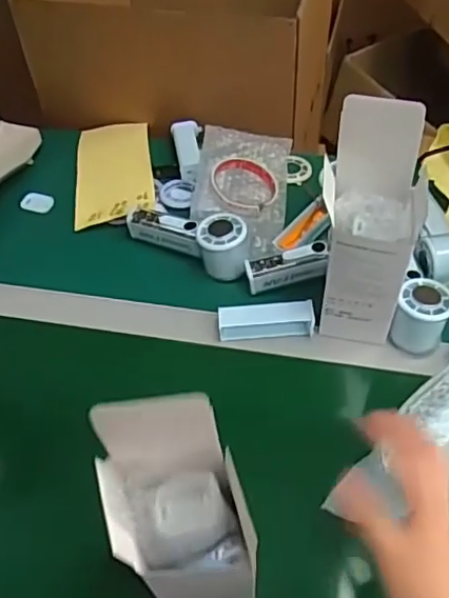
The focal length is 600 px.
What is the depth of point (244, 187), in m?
0.748
